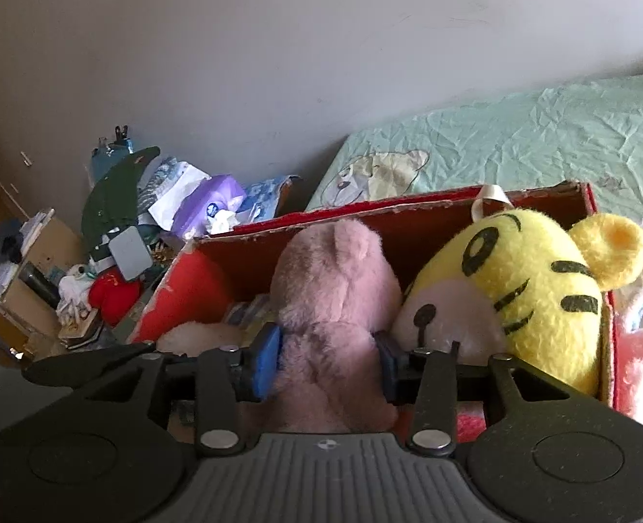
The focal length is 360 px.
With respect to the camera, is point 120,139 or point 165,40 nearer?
point 165,40

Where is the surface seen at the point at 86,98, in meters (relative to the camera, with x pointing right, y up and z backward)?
(-0.638, 0.428, -0.748)

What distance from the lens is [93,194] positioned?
63.9 centimetres

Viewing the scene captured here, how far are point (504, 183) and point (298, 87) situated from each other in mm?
390

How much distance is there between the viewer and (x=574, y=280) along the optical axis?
0.283 ft

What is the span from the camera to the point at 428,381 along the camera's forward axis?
76 mm

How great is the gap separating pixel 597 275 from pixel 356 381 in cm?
9.0

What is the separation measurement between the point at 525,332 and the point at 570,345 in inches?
0.57

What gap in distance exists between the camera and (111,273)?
1.997 feet

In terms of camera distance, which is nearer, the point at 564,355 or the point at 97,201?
the point at 564,355

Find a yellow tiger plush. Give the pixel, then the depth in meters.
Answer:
(523, 290), 0.093 meters

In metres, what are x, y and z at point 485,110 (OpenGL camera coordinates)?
(0.229, 0.209, -0.436)

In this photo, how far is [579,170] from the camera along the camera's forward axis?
11.18 inches

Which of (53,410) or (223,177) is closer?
(53,410)

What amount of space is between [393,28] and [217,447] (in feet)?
1.75

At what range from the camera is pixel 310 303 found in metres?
0.13

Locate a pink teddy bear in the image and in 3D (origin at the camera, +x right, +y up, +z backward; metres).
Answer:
(332, 279), at (0.004, -0.006, -0.129)

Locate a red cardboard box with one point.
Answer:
(329, 217)

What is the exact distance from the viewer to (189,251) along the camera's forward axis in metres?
0.29

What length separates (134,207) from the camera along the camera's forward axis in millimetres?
584
